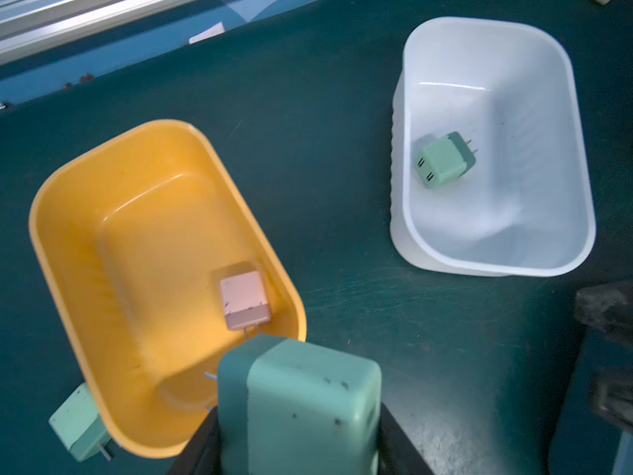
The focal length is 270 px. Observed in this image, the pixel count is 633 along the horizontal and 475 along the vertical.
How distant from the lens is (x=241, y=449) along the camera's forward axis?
7.0 centimetres

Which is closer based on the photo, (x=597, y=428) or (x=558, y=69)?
(x=597, y=428)

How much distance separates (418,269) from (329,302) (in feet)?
0.324

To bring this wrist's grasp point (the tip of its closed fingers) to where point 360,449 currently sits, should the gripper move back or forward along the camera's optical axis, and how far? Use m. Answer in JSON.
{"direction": "back", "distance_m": 0.028}

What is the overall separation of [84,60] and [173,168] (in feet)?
0.609

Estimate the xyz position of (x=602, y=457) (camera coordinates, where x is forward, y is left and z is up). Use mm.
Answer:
(204, -211, -152)

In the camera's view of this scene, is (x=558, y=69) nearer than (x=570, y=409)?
No

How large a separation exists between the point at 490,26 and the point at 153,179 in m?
0.381

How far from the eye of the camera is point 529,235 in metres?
0.287

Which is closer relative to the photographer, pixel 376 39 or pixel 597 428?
pixel 597 428

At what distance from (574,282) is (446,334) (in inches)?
5.81

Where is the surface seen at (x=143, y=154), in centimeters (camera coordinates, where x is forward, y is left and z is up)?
(24.6, 16.6, 7.4)

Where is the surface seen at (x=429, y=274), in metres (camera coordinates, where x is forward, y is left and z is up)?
(0.283, -0.115, -0.037)

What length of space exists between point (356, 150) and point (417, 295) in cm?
16.3

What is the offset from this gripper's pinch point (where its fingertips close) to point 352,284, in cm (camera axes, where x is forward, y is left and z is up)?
(18.2, -4.2, 0.9)

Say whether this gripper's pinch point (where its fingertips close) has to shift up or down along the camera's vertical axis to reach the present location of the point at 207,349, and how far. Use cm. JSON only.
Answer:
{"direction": "down", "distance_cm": 4.6}

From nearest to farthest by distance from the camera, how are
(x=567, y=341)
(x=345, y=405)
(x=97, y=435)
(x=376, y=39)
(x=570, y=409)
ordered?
1. (x=345, y=405)
2. (x=97, y=435)
3. (x=570, y=409)
4. (x=567, y=341)
5. (x=376, y=39)

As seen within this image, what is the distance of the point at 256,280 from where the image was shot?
0.789 feet

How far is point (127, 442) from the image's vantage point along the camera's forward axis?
0.169 m

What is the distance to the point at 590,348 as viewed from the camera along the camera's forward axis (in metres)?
0.258

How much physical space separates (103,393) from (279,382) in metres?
0.201

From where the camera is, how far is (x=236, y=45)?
33.8cm

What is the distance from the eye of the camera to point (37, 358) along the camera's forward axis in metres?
0.232

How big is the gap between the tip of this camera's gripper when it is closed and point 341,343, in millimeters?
174

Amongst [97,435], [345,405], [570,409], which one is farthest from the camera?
[570,409]

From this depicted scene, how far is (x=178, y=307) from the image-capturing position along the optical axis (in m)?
0.252

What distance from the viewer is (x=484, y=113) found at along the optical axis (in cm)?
33.8
